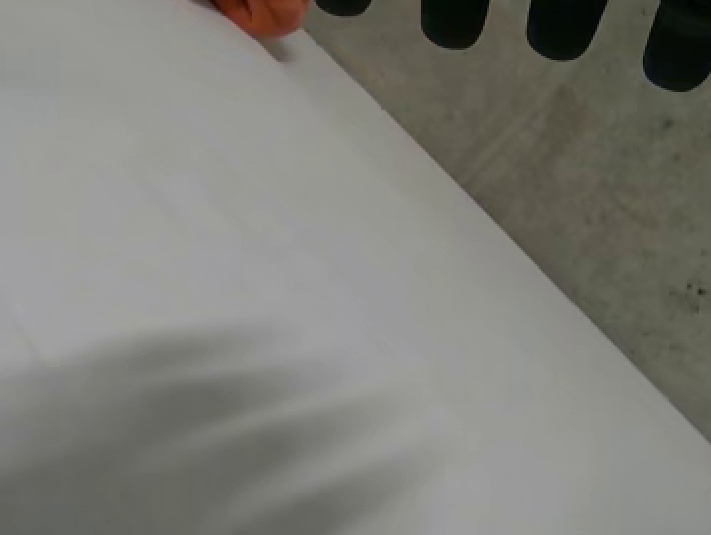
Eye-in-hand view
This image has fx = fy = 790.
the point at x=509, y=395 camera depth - 41.3 centimetres.
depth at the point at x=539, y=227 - 70.6 centimetres.
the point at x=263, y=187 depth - 40.7 centimetres.
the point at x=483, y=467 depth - 33.0 centimetres.
